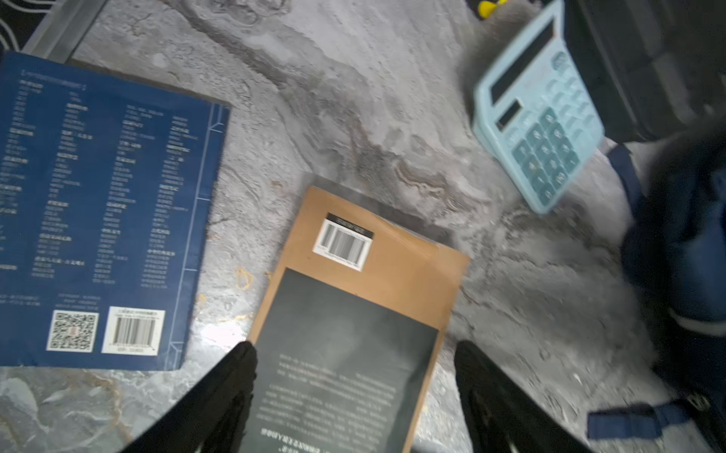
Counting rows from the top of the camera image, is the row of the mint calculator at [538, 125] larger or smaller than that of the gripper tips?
The row number is smaller for the mint calculator at [538, 125].
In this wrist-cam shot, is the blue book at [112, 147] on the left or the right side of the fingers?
Pretty sure it's left.
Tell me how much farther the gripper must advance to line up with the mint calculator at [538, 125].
That'd be 18.3 centimetres.
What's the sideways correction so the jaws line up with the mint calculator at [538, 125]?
Just about 16.4 centimetres to the right.
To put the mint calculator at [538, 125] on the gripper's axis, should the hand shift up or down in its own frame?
It's up.
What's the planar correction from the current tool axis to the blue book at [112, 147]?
You'd move 17.1 centimetres to the left and 5.1 centimetres up.
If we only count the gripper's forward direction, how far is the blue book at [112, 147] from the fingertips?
11.4 centimetres along the approach axis.
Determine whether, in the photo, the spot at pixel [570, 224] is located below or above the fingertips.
The spot at pixel [570, 224] appears above the fingertips in the photo.
